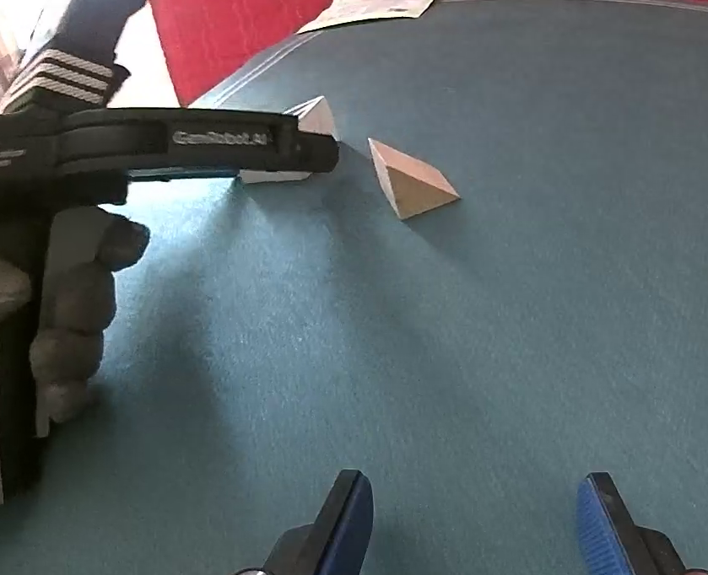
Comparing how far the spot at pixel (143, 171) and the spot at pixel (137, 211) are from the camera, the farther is the spot at pixel (137, 211).
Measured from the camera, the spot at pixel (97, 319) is 0.18 m away.
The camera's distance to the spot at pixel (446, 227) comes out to 0.21 m.
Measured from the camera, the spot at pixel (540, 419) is 0.13 m away.
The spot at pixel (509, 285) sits 0.17 m from the camera.
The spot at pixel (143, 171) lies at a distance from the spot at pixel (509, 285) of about 0.13 m.
